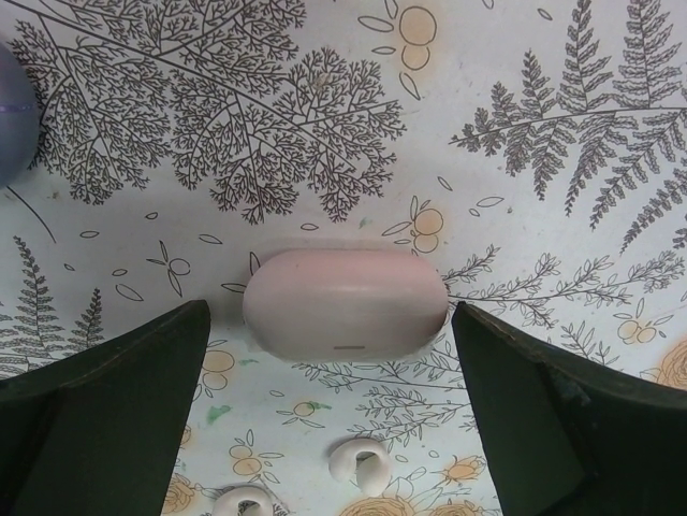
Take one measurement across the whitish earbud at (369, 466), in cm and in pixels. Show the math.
Actual size ≈ 2.6 cm
Opposite edges: (336, 450), (390, 477)
Size in the image = √((390 - 336)² + (477 - 450)²) = 60 px
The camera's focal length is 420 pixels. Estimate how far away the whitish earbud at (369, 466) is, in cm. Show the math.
Distance = focal length · actual size / size in the image = 420 · 2.6 / 60 = 18.2 cm
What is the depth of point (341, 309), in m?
0.124
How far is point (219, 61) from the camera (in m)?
0.117
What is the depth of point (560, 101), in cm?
13.1
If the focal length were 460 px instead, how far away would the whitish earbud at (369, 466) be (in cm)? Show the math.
Distance = focal length · actual size / size in the image = 460 · 2.6 / 60 = 19.9 cm
